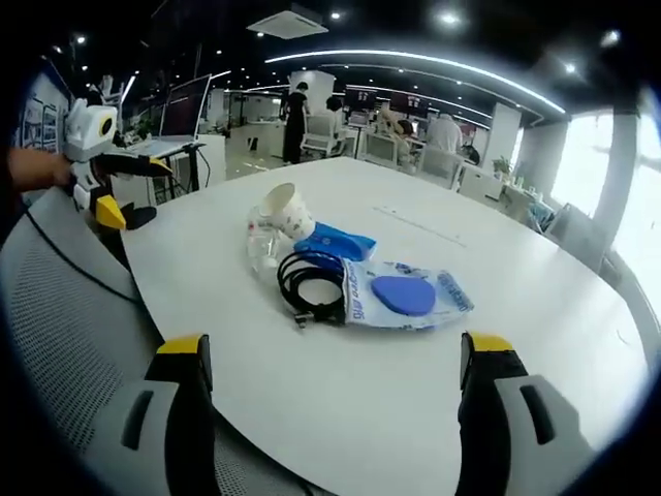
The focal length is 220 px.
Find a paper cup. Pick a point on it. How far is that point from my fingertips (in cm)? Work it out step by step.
Where the fingertips would meet: pixel (352, 332), depth ~ 12.8 cm
Paper cup: pixel (283, 207), depth ~ 32.8 cm
Ahead = object depth - fingertip depth = 32.8 - 12.8 = 20.0 cm
Right of the fingertips ~ -9.0 cm
Down from the fingertips ~ -11.2 cm
Straight-line distance = sqrt(ahead**2 + right**2 + down**2) = sqrt(20.0**2 + (-9.0)**2 + (-11.2)**2) = 24.6 cm
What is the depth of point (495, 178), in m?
2.43
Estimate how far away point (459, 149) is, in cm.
213.3
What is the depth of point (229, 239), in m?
0.39
